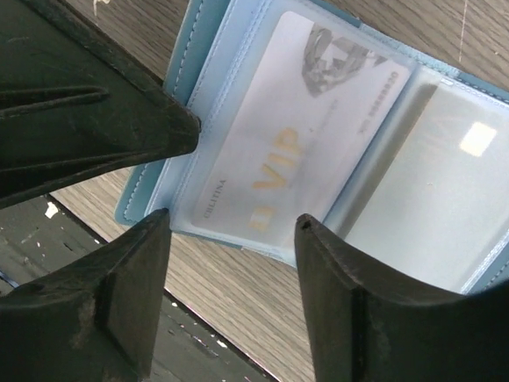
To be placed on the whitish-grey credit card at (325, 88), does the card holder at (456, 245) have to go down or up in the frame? up
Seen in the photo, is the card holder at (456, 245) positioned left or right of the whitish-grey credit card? right
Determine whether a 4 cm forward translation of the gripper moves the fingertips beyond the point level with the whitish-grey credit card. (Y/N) Y
